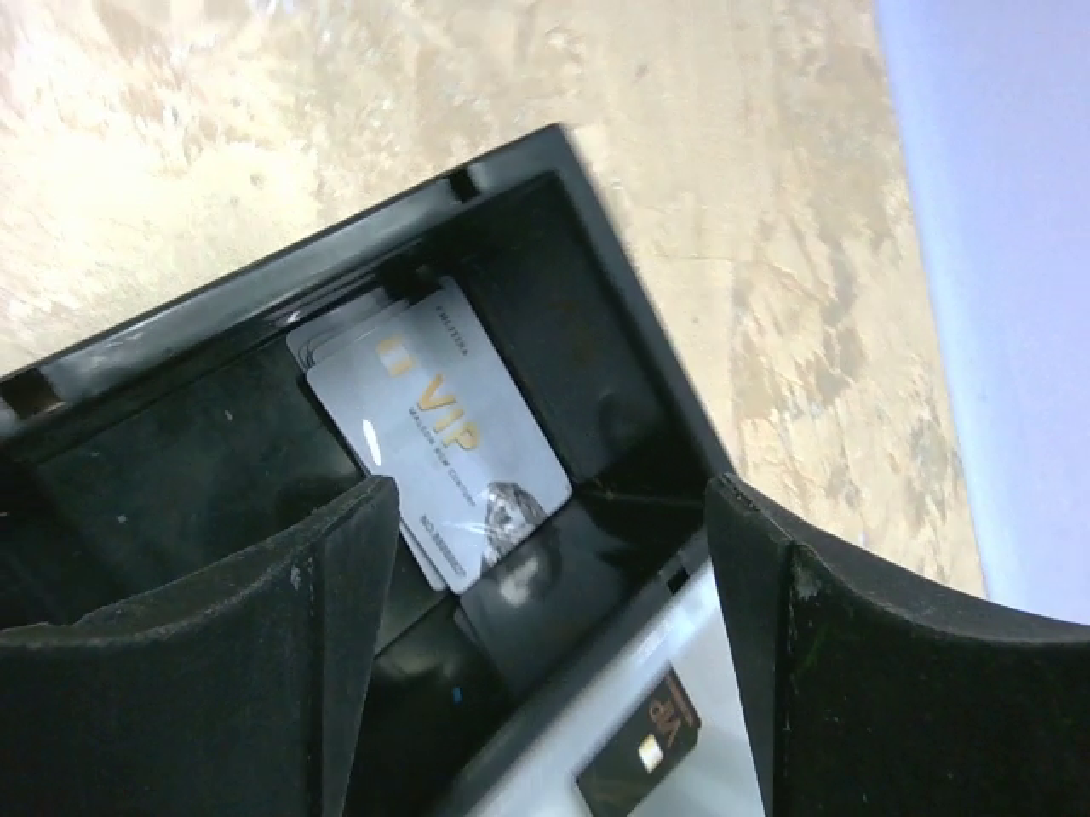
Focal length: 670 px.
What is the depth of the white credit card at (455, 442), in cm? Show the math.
Physical size ≈ 8.4 cm
Edge pixels: (378, 327), (520, 539)
Size in pixels = √((520 − 378)² + (539 − 327)²) = 255 px
Depth = focal length × physical size / size in pixels = 670 × 8.4 / 255 = 22.1 cm
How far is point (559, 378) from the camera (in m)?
0.219
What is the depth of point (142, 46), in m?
0.183
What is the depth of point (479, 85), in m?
0.238
